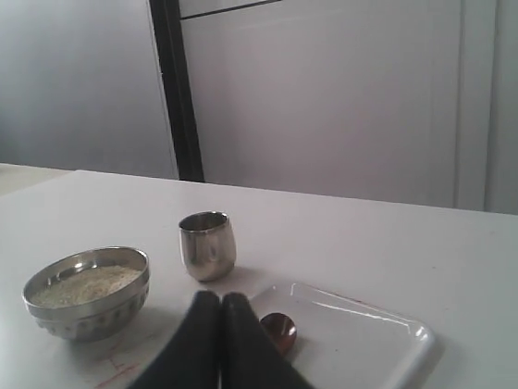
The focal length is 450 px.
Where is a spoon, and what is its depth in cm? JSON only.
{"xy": [278, 324], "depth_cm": 46.0}
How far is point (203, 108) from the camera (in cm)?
144.8
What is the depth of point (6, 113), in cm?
220.8
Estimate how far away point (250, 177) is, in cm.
141.6
